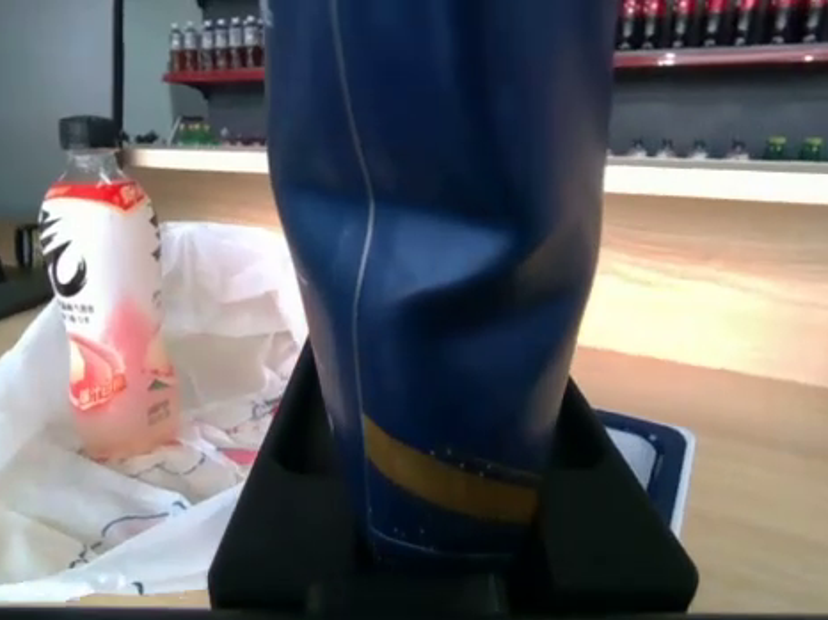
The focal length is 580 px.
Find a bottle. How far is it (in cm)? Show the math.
Location: (100, 237)
Edges: (77, 117), (140, 454)
Size in pixels = sqrt((140 - 77)**2 + (454 - 117)**2) = 343 px
Actual size ~ 21.4 cm
Distance = focal length * actual size / size in pixels = 580 * 21.4 / 343 = 36.2 cm
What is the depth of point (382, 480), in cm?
6.5
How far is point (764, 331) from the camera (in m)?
0.491
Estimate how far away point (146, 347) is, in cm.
37.5
